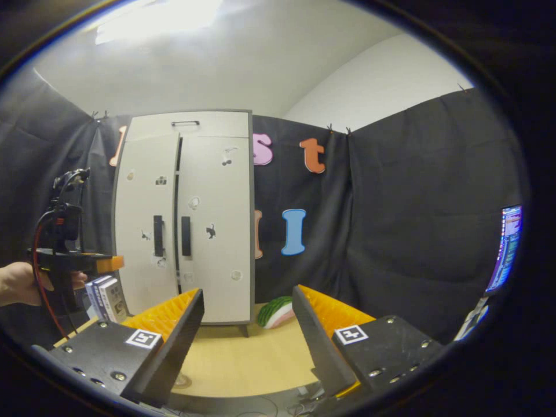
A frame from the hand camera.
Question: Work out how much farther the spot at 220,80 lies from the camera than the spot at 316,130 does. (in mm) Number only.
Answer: 377

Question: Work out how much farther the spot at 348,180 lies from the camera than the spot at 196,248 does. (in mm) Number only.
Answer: 750

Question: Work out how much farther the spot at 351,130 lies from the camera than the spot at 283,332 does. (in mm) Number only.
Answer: 710

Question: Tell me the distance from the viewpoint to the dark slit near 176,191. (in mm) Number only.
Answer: 566

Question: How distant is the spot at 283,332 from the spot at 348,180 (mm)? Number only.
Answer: 1199

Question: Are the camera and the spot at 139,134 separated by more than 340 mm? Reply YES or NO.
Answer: YES.

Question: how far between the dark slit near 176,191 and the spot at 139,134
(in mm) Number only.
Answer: 332

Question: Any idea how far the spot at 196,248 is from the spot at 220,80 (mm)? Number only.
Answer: 2262

